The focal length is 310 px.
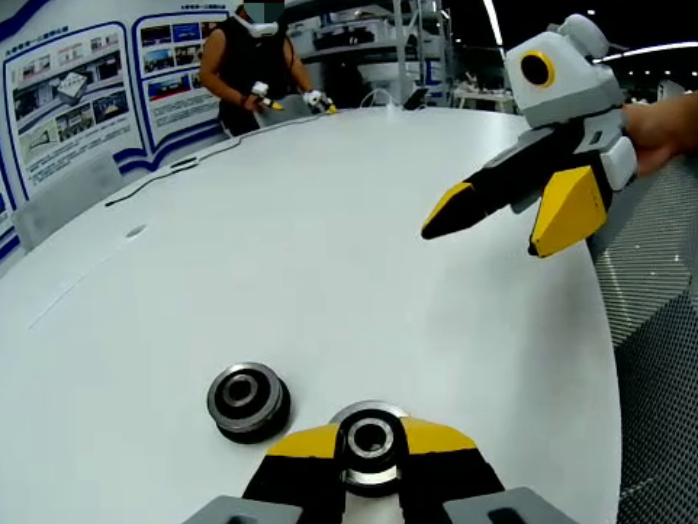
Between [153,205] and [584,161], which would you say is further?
[153,205]

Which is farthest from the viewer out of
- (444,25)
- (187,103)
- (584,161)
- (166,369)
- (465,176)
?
(444,25)

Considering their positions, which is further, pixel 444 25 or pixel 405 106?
pixel 444 25

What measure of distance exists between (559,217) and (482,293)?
11.9 centimetres

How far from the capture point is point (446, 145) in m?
0.616

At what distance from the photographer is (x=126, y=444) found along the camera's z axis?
0.126m

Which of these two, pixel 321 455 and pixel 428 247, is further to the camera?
pixel 428 247

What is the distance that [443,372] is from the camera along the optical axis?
15.9 cm

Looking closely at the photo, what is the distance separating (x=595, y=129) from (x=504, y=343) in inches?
5.74

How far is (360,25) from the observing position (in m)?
1.944

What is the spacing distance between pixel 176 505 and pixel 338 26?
285.4 centimetres

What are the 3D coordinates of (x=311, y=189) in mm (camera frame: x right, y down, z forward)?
(-55, -106, 437)

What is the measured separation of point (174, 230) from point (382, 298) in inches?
12.91

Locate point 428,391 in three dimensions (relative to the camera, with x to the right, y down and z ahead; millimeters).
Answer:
(42, 69, 150)

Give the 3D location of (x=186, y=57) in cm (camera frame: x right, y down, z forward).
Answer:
(-128.8, -162.9, 177.4)

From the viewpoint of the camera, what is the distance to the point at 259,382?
5.66 inches

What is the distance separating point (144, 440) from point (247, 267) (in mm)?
177

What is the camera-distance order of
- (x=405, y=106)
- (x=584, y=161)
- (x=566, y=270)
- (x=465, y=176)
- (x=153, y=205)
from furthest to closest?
1. (x=405, y=106)
2. (x=153, y=205)
3. (x=465, y=176)
4. (x=566, y=270)
5. (x=584, y=161)

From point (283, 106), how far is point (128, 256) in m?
1.387

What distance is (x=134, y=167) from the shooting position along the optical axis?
174.0 centimetres

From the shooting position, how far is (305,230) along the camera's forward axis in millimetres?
324

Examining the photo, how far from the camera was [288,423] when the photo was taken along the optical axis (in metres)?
0.143

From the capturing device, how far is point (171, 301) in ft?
0.805
